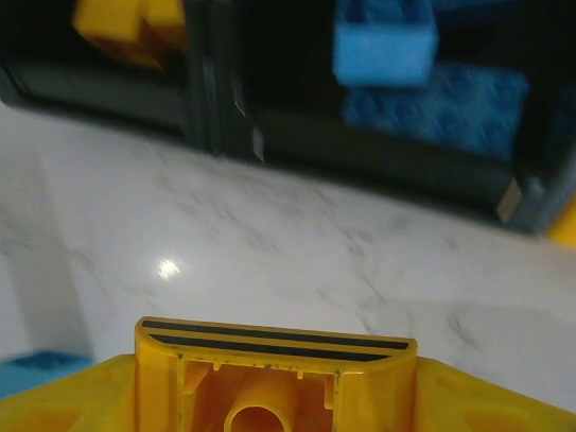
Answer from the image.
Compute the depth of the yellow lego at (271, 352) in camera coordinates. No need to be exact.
About 8 centimetres from the camera.
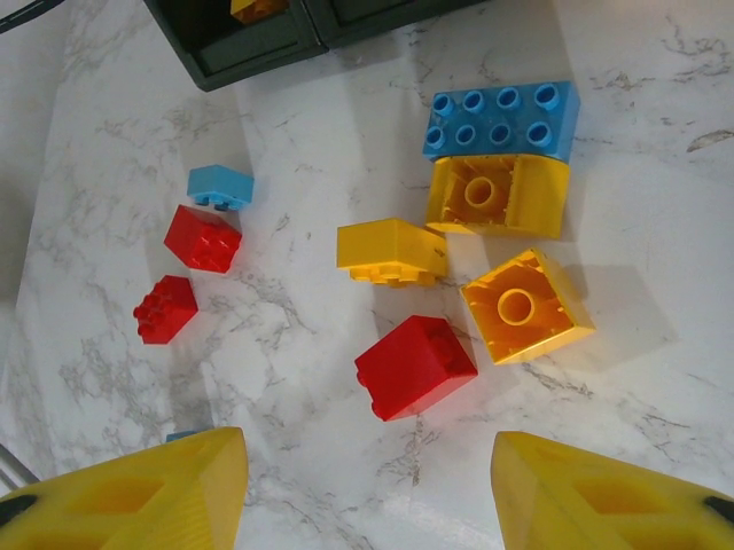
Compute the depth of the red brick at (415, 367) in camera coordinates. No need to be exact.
About 19 centimetres from the camera.
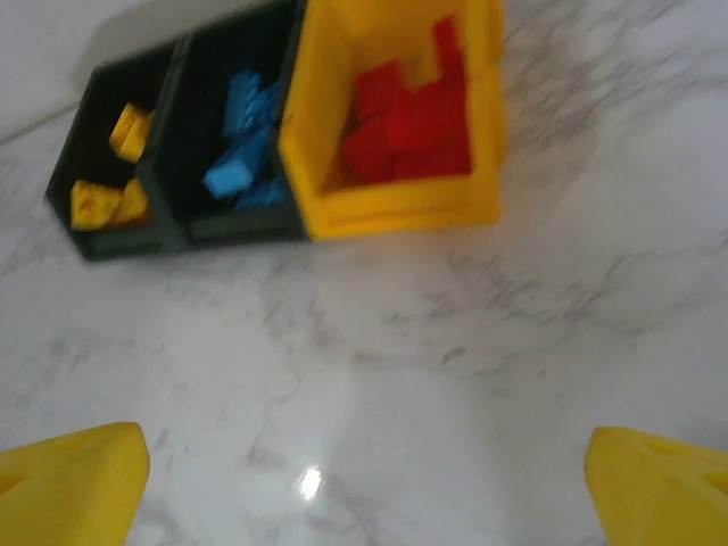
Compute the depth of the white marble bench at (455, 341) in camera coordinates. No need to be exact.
About 26 centimetres from the camera.
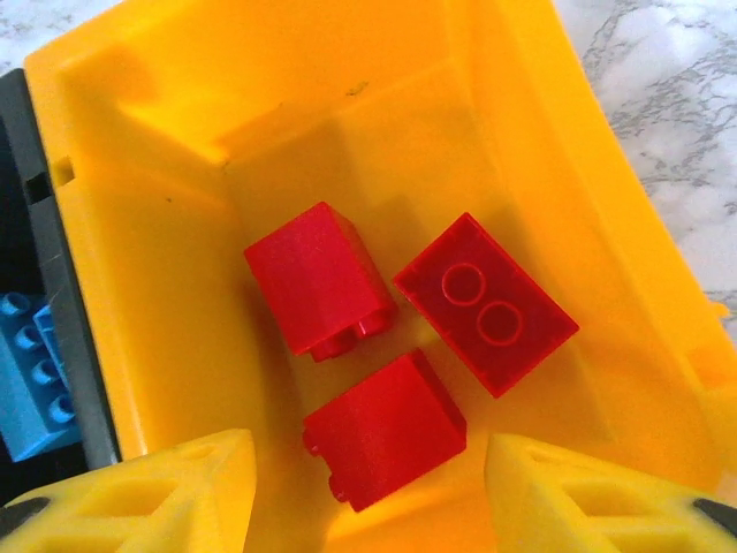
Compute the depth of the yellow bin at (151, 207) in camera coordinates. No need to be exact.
About 13 centimetres from the camera.
